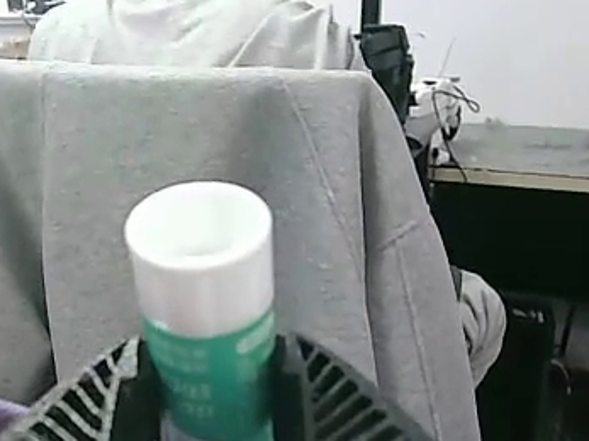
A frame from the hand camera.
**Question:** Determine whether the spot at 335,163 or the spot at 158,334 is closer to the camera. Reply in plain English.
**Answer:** Going with the spot at 158,334.

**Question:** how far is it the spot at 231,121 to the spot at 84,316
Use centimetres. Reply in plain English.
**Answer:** About 18.2cm.

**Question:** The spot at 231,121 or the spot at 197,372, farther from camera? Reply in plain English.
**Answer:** Farther: the spot at 231,121

